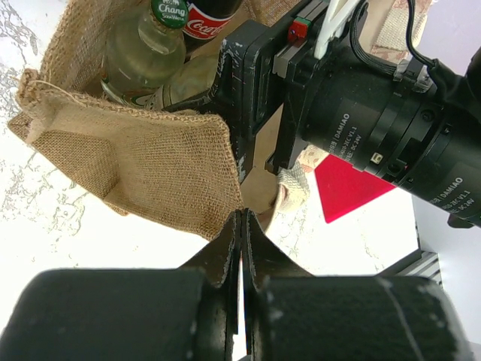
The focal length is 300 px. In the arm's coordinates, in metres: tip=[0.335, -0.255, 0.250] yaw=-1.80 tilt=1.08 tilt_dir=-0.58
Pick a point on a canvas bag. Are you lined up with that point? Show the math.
Canvas bag: pixel (161, 167)
Spot straight below the gripper: (137, 214)
Error right in the picture ≈ -0.027 m, after correcting for the viewing angle (in raw pixels, the point is right of the landing spot)
Error up in the picture ≈ 0.031 m
Picture right, in the arm's axes = (cos(yaw), sin(yaw)) = (cos(-1.80), sin(-1.80)) = (-0.227, -0.974)
Picture up, in the arm's axes = (-sin(yaw), cos(yaw)) = (0.974, -0.227)
Move = error right * picture right + error up * picture up = -0.027 * (-0.227, -0.974) + 0.031 * (0.974, -0.227) = (0.036, 0.019) m
Goal = tip + move = (0.335, -0.255) + (0.036, 0.019) = (0.371, -0.236) m
Length of the move = sqrt(0.036^2 + 0.019^2) = 0.041 m
Lined up (within 0.02 m)? 0.041 >= 0.02, so no
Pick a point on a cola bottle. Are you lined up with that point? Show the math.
Cola bottle: pixel (209, 15)
Spot straight below the gripper: (137, 214)
Error right in the picture ≈ 0.019 m
Error up in the picture ≈ 0.166 m
Picture right, in the arm's axes = (cos(yaw), sin(yaw)) = (cos(-1.80), sin(-1.80)) = (-0.227, -0.974)
Picture up, in the arm's axes = (-sin(yaw), cos(yaw)) = (0.974, -0.227)
Move = error right * picture right + error up * picture up = 0.019 * (-0.227, -0.974) + 0.166 * (0.974, -0.227) = (0.157, -0.056) m
Goal = tip + move = (0.335, -0.255) + (0.157, -0.056) = (0.492, -0.311) m
Length of the move = sqrt(0.157^2 + (-0.056)^2) = 0.167 m
Lined up (within 0.02 m)? 0.167 >= 0.02, so no
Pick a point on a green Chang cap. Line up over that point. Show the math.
Green Chang cap: pixel (170, 13)
Spot straight below the gripper: (137, 214)
Error right in the picture ≈ -0.020 m, after correcting for the viewing angle (in raw pixels, the point is right of the landing spot)
Error up in the picture ≈ 0.140 m
Picture right, in the arm's axes = (cos(yaw), sin(yaw)) = (cos(-1.80), sin(-1.80)) = (-0.227, -0.974)
Picture up, in the arm's axes = (-sin(yaw), cos(yaw)) = (0.974, -0.227)
Move = error right * picture right + error up * picture up = -0.020 * (-0.227, -0.974) + 0.140 * (0.974, -0.227) = (0.141, -0.012) m
Goal = tip + move = (0.335, -0.255) + (0.141, -0.012) = (0.476, -0.267) m
Length of the move = sqrt(0.141^2 + (-0.012)^2) = 0.142 m
Lined up already (within 0.02 m)? 0.142 >= 0.02, so no
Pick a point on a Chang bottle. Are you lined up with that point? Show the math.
Chang bottle: pixel (144, 54)
Spot straight below the gripper: (137, 214)
Error right in the picture ≈ -0.028 m, after correcting for the viewing angle (in raw pixels, the point is right of the landing spot)
Error up in the picture ≈ 0.127 m
Picture right, in the arm's axes = (cos(yaw), sin(yaw)) = (cos(-1.80), sin(-1.80)) = (-0.227, -0.974)
Picture up, in the arm's axes = (-sin(yaw), cos(yaw)) = (0.974, -0.227)
Move = error right * picture right + error up * picture up = -0.028 * (-0.227, -0.974) + 0.127 * (0.974, -0.227) = (0.130, -0.002) m
Goal = tip + move = (0.335, -0.255) + (0.130, -0.002) = (0.465, -0.257) m
Length of the move = sqrt(0.130^2 + (-0.002)^2) = 0.130 m
Lined up (within 0.02 m)? 0.130 >= 0.02, so no
